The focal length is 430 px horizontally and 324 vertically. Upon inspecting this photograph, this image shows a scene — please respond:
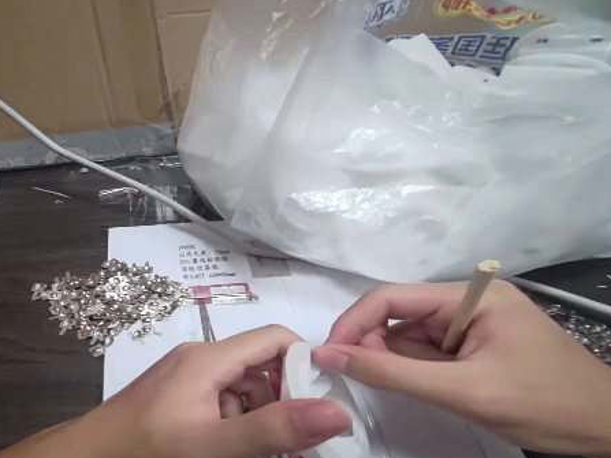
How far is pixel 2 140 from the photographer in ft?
1.16

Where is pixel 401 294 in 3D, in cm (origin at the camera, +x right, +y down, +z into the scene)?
(3.8, 3.6, 18.8)

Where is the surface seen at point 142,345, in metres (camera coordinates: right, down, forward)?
(-0.097, 0.093, 0.237)

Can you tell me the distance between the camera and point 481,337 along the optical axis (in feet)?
0.57

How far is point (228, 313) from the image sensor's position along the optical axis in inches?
10.62

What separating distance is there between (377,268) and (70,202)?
254mm

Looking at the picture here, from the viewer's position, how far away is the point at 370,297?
19.3 cm

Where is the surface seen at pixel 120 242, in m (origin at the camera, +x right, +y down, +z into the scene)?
(-0.140, 0.011, 0.309)

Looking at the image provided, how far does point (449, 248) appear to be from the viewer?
0.936 ft

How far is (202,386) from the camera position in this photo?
6.10 inches

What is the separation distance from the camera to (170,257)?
0.30 meters

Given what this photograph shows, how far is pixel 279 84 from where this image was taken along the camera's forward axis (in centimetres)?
24.2

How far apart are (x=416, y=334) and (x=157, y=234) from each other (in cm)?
20.7

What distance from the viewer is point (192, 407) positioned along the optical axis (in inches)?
5.76
